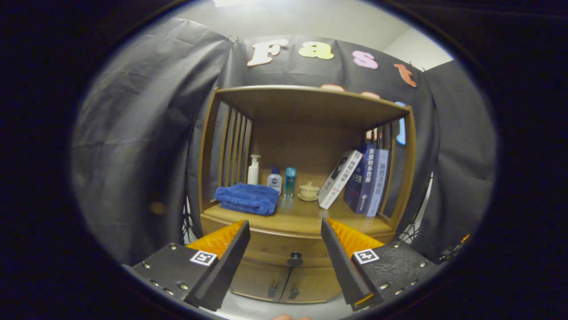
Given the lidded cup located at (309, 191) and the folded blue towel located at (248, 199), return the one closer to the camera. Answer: The folded blue towel.
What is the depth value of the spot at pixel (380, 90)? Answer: 63.8cm.
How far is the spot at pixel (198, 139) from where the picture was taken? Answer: 66.8cm.
